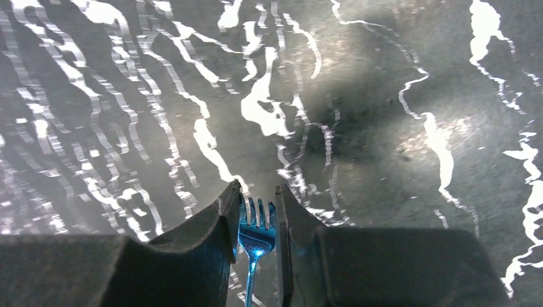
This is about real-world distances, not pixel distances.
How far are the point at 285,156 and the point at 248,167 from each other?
0.031 meters

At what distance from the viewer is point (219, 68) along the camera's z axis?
18.5 centimetres

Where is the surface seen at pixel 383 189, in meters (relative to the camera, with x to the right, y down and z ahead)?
(0.073, 0.022, 0.180)

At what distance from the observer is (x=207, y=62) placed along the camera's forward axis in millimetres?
186

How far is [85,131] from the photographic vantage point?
247 millimetres

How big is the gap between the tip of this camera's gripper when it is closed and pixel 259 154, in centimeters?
5.4

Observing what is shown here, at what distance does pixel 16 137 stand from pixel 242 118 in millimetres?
256

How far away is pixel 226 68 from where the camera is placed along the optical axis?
0.602ft

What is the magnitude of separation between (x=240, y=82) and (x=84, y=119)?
15.7 centimetres

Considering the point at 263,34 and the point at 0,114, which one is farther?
the point at 0,114

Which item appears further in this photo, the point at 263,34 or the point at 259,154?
the point at 259,154

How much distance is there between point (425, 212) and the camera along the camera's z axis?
0.578 feet

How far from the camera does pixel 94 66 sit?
21.8 centimetres

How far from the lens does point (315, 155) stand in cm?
18.6

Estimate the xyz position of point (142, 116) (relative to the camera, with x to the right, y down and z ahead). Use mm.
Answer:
(-103, -32, 220)

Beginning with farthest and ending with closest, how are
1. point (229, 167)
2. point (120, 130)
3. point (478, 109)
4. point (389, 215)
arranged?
point (120, 130), point (229, 167), point (389, 215), point (478, 109)

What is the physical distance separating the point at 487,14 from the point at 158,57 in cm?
19.6

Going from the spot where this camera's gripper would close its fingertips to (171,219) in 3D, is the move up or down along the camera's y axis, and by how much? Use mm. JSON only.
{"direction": "down", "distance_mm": 40}

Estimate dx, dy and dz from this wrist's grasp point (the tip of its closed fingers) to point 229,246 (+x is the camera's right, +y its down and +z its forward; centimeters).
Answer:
(-0.9, 1.8, -3.9)

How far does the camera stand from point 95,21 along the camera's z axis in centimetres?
20.3

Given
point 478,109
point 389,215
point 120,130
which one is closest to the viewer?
point 478,109

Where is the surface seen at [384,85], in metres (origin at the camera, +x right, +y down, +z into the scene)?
(0.064, -0.040, 0.157)

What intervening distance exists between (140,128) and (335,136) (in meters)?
0.156

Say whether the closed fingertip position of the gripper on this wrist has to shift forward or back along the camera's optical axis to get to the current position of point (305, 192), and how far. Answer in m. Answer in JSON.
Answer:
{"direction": "forward", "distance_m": 0.050}

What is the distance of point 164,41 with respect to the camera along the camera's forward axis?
0.627 feet

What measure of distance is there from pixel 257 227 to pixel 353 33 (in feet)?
0.391
